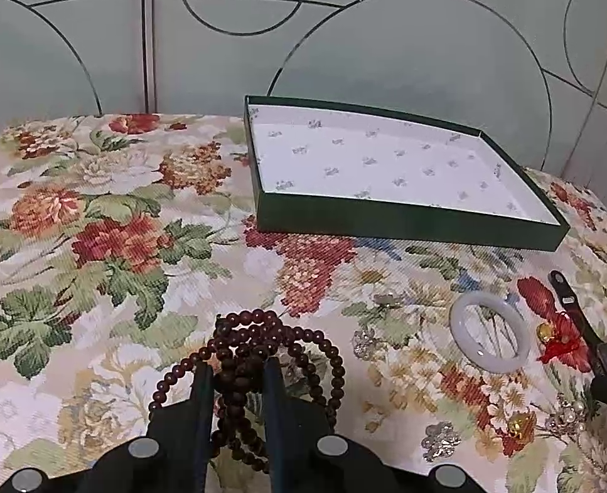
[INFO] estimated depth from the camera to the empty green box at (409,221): 30 cm
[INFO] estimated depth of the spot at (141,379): 18 cm
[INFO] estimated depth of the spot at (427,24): 43 cm
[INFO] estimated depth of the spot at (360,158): 41 cm
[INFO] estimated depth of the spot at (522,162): 58 cm
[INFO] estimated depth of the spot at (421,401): 20 cm
